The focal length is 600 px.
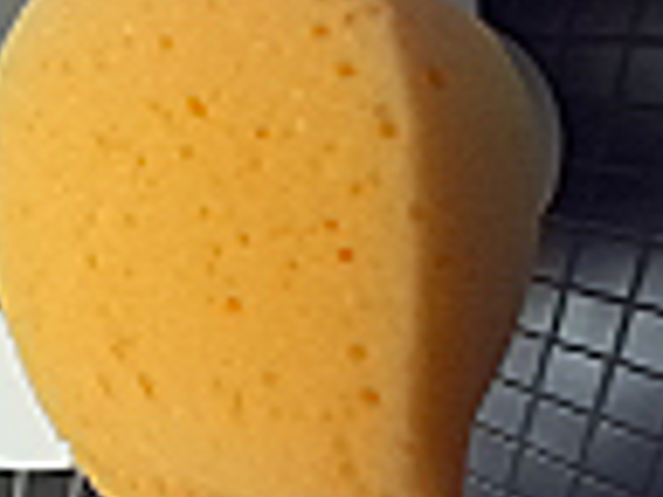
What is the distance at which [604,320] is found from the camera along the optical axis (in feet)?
1.754

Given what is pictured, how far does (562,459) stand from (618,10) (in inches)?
15.32

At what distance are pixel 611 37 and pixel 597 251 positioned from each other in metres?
0.181

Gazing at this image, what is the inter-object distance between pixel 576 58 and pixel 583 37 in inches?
0.70

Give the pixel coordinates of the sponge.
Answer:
(245, 231)

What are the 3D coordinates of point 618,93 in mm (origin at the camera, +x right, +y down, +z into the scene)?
(238, -130, 528)

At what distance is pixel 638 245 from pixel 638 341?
0.080m

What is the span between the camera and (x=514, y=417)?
57.7cm

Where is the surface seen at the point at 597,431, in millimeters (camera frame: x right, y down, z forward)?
(225, 156, 537)

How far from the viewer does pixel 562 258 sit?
0.551 m

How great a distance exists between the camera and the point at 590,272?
0.539 meters

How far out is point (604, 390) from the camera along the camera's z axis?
1.755 feet

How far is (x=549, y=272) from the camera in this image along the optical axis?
0.558m

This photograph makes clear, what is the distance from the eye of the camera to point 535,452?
56.8cm

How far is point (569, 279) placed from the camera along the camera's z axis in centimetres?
54.9
